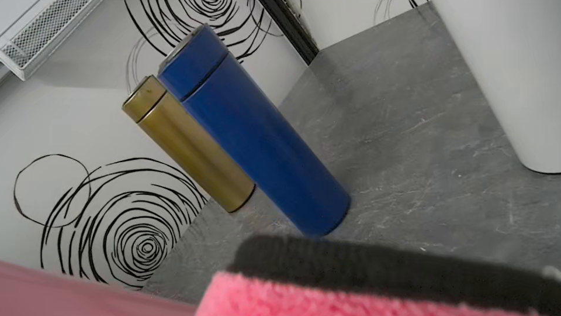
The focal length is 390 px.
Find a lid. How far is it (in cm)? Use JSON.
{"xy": [201, 52], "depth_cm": 32.9}
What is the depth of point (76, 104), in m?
0.695
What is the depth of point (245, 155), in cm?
37.1
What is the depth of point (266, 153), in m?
0.369
